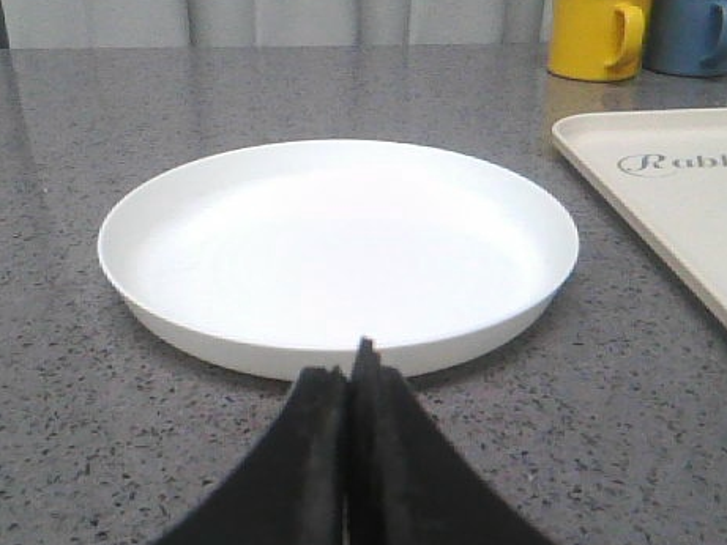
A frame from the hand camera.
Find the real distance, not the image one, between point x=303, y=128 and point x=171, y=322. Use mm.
approx. 258 mm
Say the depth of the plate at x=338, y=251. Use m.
approx. 0.320 m
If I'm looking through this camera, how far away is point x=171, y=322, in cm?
approx. 23.9 cm
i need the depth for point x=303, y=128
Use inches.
approx. 18.7 in
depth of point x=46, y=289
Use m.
approx. 0.294 m
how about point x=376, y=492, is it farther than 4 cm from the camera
yes
